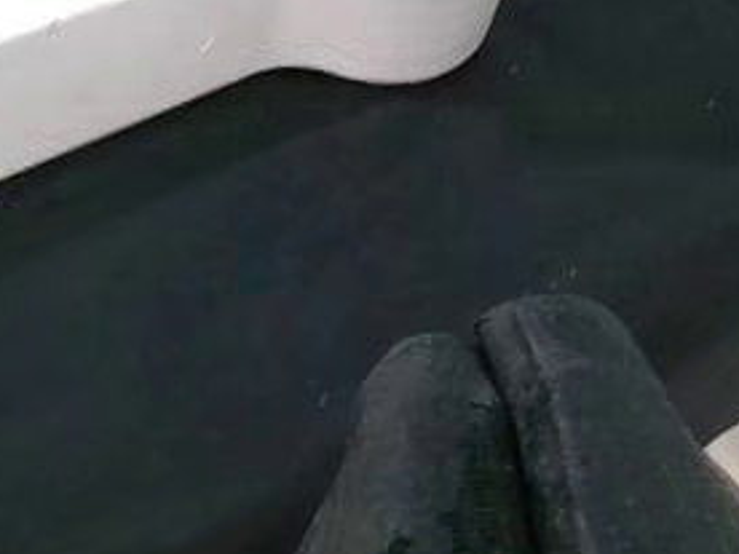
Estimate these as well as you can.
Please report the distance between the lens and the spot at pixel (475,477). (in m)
It's roughly 0.071 metres from the lens.
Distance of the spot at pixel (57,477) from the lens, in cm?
Around 20.6 centimetres.
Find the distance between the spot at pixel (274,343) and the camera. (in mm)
227 millimetres or so.
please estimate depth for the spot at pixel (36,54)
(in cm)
The spot at pixel (36,54) sits about 21.1 centimetres away.
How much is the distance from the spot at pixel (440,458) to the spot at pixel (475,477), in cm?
My estimate is 0.3 centimetres.
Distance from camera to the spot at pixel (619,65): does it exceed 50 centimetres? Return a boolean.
False
